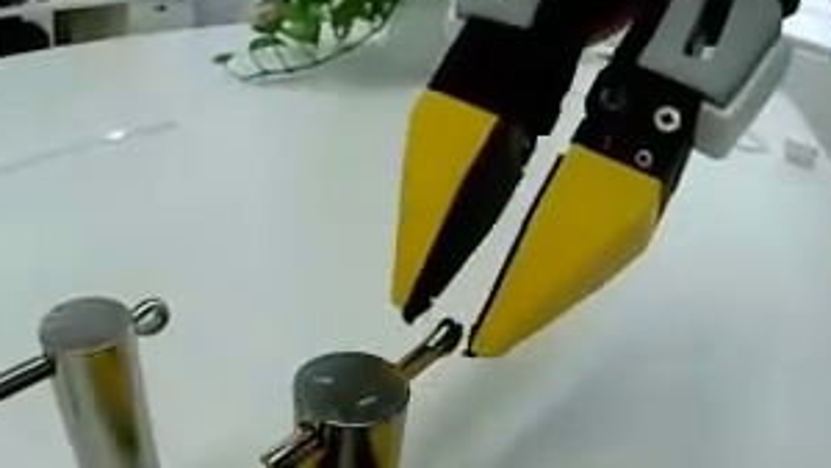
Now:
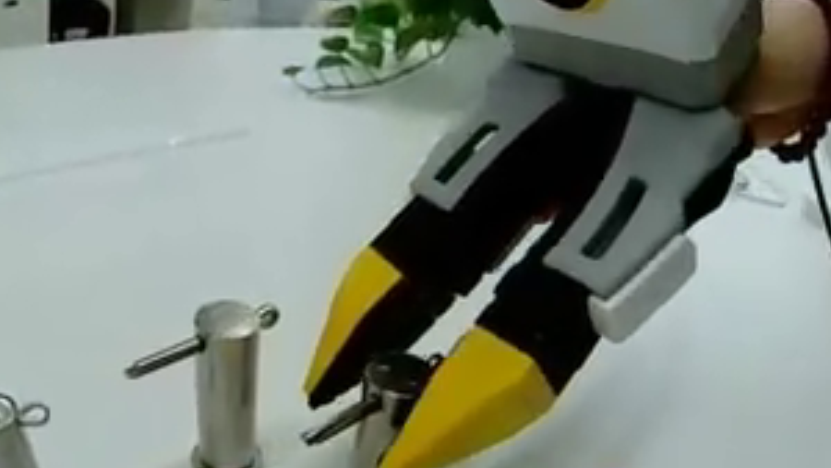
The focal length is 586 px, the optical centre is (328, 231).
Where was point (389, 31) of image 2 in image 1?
[324, 7]
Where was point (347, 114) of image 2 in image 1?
[285, 97]
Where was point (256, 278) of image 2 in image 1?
[178, 277]
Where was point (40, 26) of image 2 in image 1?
out of view
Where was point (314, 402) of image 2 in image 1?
moved
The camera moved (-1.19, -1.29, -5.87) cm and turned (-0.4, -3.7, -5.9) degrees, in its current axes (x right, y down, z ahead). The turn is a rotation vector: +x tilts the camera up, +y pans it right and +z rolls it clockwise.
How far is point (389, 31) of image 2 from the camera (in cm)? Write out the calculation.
Match in image 1: (324, 7)
Lens distortion: too large to triangulate
Depth ~ 74.3 cm
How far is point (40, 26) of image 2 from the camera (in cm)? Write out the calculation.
Match in image 1: out of view, so can't triangulate
Depth ~ 253.9 cm
